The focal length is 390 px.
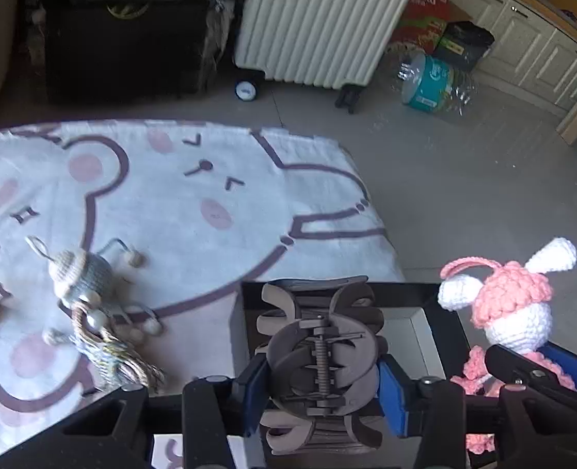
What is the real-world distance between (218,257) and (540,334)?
0.964 ft

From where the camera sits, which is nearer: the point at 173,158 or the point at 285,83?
the point at 173,158

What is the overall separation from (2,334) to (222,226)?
0.25 meters

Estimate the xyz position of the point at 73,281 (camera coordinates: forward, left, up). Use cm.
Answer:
(27.5, 17.4, -3.3)

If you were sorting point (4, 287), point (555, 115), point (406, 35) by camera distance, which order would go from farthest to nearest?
point (555, 115) > point (406, 35) > point (4, 287)

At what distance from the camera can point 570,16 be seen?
156.0cm

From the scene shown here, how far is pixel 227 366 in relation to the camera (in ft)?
1.01

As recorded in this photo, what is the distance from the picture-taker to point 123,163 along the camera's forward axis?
0.43 metres

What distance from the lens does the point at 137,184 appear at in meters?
0.41

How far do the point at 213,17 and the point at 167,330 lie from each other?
64.8cm

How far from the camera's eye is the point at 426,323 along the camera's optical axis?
0.36 metres

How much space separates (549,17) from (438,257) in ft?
4.58

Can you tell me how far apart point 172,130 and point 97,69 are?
37.2cm

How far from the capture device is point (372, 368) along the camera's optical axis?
13.3 centimetres

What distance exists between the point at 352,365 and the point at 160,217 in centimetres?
30.9

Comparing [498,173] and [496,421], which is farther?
[498,173]

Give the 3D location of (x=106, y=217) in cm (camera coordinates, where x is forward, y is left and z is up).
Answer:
(37.6, 19.3, 2.1)

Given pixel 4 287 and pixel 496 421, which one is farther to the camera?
pixel 4 287

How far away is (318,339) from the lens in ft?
0.46

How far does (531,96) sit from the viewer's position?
5.174 feet

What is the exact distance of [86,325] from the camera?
25.7cm

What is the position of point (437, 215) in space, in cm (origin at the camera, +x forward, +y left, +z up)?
(79.4, -32.1, 4.5)

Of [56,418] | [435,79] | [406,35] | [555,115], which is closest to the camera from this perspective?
[56,418]
